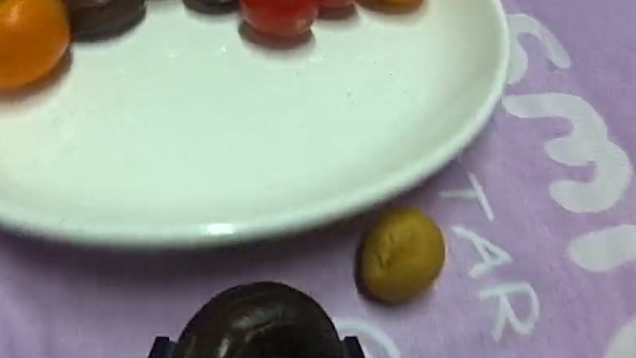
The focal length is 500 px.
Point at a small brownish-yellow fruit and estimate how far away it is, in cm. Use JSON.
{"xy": [401, 253], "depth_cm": 12.9}
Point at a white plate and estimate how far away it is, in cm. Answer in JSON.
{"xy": [179, 132], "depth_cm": 16.6}
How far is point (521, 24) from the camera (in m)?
0.215
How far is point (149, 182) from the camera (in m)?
0.153
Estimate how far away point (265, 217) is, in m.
0.115
